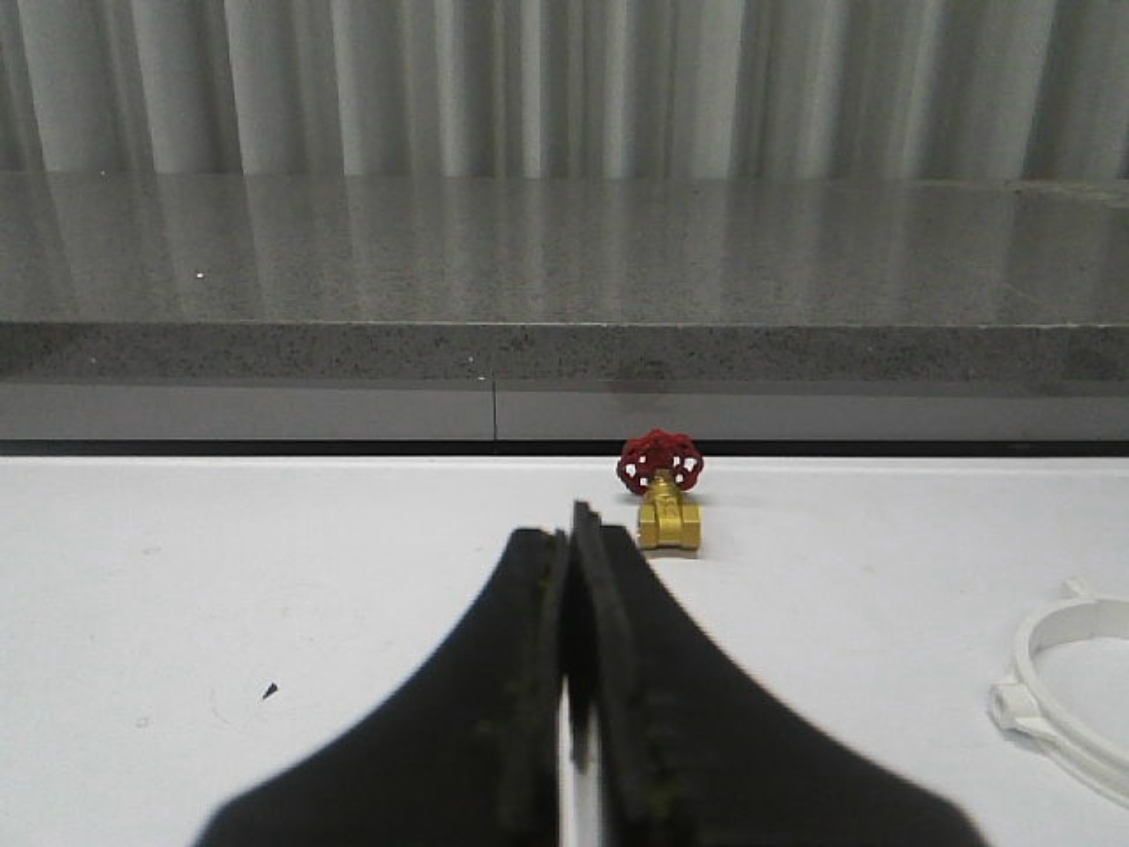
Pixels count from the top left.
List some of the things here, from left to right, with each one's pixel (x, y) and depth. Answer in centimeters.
1. brass valve with red handle: [660, 466], 52.0 cm
2. white plastic ring: [1022, 703], 35.3 cm

